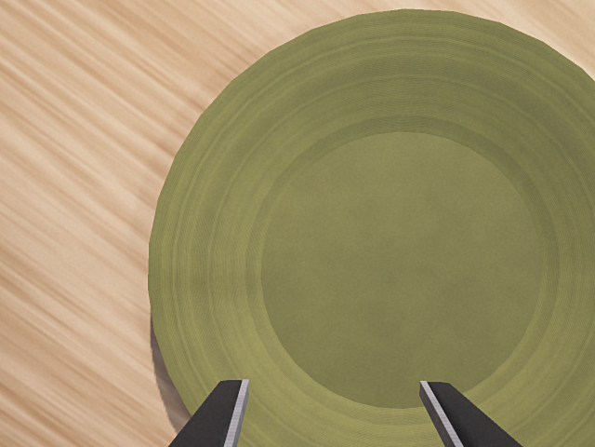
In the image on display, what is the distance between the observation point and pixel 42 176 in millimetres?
223

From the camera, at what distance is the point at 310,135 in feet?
0.696

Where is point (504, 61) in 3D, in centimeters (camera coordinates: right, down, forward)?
(9.7, -7.6, 20.0)

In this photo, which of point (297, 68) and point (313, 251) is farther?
point (313, 251)

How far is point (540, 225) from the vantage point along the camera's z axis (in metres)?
0.217

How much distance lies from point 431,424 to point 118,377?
0.170 metres

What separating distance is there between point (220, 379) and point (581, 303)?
18.7cm

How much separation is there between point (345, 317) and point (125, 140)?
147 millimetres

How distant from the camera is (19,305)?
0.750 feet

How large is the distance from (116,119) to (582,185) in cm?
23.6

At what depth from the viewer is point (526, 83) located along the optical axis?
0.661 feet

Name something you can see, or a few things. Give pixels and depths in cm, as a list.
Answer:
- plate (387, 236): 22.0 cm

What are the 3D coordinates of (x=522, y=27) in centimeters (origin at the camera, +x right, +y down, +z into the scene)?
(11.3, -9.9, 21.5)

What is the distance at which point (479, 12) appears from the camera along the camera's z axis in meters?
0.214

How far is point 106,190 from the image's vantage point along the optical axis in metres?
0.223

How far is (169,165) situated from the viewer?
22.2cm

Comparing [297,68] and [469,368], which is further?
[469,368]
